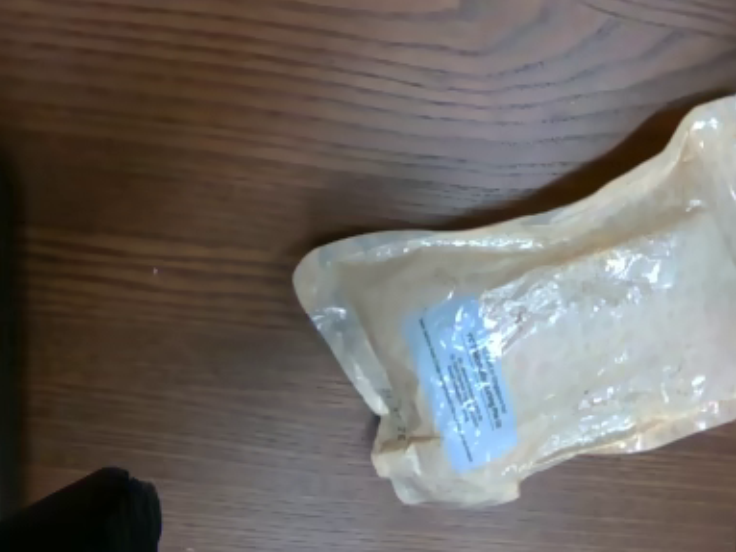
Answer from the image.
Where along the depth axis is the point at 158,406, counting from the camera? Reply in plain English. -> Close to 300 millimetres.
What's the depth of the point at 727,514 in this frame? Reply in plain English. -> It's roughly 316 millimetres from the lens.
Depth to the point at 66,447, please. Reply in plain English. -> Looks like 304 millimetres.
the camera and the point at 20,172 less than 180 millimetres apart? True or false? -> false
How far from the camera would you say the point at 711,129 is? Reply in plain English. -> That's 251 millimetres.
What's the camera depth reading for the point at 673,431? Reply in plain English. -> I'd estimate 286 millimetres.
